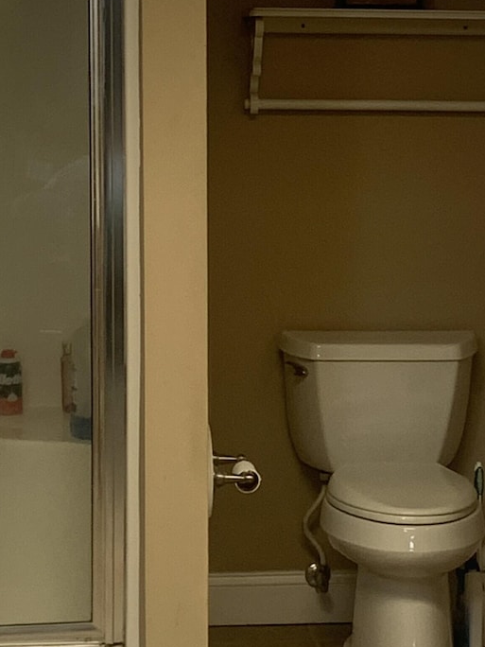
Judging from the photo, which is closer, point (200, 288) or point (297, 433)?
point (200, 288)

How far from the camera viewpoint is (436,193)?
3.06 m

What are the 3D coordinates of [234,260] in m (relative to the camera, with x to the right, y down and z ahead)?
(-0.02, -0.16, 3.04)

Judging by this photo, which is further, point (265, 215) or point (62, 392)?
point (265, 215)

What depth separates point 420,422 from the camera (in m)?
2.92

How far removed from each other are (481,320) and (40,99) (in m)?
1.39

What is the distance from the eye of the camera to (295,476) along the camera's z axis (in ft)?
10.2

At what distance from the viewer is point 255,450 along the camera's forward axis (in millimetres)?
3104

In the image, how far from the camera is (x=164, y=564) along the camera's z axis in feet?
6.71

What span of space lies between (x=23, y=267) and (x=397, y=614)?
1.16m

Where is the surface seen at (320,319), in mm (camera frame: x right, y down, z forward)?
(206, -11, 3069)

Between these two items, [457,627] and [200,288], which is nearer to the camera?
[200,288]

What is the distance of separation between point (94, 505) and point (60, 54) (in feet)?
2.82

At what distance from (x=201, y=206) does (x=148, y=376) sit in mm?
306

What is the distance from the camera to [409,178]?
3.06 m

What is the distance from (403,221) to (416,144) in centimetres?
21

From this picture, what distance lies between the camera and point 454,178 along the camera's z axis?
3.06 m

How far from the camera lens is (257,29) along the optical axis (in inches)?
113

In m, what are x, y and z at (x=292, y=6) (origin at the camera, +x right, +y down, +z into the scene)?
(0.13, -0.81, 2.98)

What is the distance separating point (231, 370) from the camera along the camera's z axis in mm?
3071

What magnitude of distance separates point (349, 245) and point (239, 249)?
29 cm
